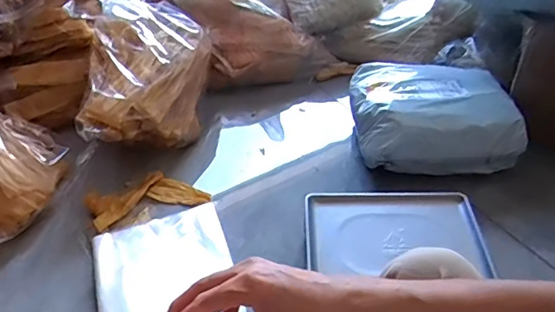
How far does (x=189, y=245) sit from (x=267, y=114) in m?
0.59

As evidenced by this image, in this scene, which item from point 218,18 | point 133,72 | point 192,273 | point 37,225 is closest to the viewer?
point 192,273

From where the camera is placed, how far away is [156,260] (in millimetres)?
982

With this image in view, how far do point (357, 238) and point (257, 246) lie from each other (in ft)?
0.86

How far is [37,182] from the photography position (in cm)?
112.1

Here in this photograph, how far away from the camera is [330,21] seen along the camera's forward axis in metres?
1.54

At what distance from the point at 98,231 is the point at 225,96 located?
581mm

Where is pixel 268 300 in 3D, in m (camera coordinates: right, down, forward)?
(-0.007, 0.108, 0.371)

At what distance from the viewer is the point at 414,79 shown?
47.56 inches

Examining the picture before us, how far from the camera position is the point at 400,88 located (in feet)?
3.90

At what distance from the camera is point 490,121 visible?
3.672 ft

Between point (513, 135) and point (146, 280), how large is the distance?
2.798 ft

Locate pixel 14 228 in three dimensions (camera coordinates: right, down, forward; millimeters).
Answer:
(-554, 153, 1042)

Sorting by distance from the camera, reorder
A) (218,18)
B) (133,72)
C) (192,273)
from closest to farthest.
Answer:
1. (192,273)
2. (133,72)
3. (218,18)

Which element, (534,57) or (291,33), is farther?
(291,33)

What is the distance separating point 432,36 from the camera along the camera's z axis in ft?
4.68

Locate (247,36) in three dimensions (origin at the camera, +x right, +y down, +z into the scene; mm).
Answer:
(-87, -343, 1428)

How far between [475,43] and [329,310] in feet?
4.00

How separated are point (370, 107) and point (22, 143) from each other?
823 mm

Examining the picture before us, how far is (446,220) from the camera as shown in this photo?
0.96 m

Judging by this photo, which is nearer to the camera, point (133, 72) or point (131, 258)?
point (131, 258)

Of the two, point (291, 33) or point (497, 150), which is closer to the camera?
point (497, 150)

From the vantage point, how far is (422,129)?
1.10m
